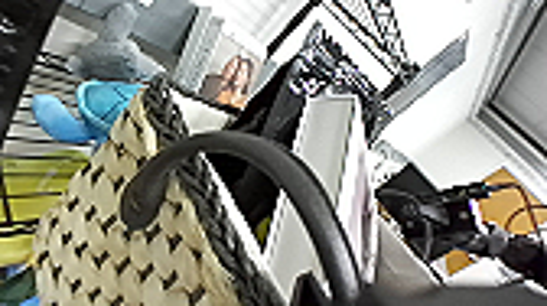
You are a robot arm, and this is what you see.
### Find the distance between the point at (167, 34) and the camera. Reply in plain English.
56 cm from the camera.

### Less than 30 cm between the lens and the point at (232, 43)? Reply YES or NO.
NO

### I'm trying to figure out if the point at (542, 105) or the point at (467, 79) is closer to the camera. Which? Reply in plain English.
The point at (467, 79) is nearer.

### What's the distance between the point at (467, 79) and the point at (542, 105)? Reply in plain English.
130 cm

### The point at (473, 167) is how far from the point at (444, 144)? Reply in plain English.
It's about 45 cm.

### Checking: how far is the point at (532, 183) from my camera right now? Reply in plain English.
The depth is 346 cm.

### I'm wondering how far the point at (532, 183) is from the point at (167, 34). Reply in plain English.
Best guess: 445 cm.

